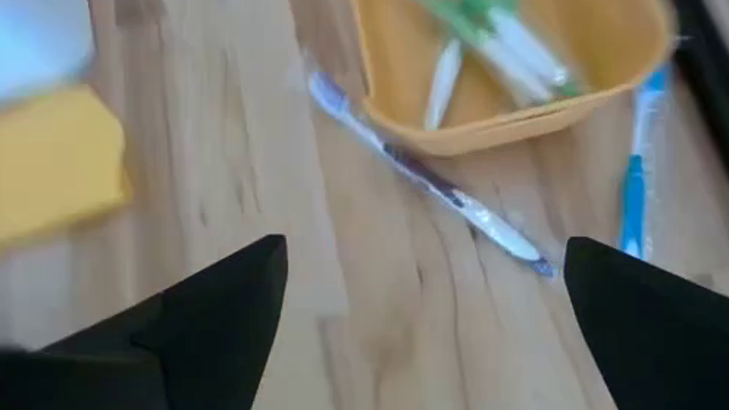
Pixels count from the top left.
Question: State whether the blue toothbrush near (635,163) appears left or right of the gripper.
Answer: right

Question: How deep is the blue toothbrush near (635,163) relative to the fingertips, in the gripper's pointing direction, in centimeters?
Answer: 15.8

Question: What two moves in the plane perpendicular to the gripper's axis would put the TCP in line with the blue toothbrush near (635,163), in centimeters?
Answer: 13.3 right, 3.2 down

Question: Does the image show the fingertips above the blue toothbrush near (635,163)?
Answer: no

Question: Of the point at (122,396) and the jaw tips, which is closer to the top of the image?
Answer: the jaw tips

